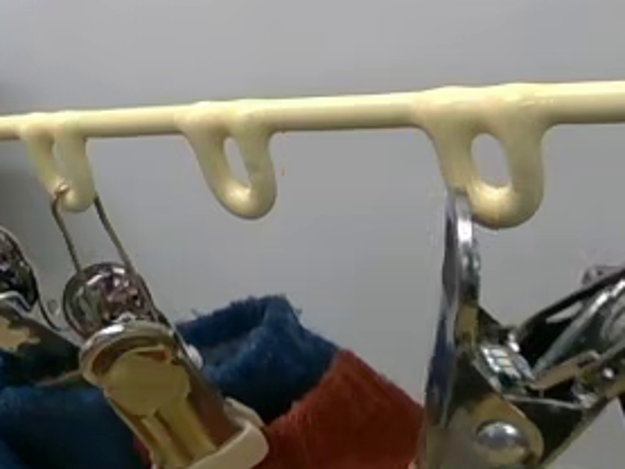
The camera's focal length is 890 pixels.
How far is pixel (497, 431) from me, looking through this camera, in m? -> approx. 0.096 m
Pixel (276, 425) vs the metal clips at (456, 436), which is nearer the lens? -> the metal clips at (456, 436)
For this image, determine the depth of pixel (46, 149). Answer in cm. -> approx. 11.9 cm
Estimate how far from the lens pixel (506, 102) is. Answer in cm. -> approx. 9.4 cm
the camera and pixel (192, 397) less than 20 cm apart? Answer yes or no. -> yes
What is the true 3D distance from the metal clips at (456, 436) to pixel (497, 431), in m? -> approx. 0.004 m
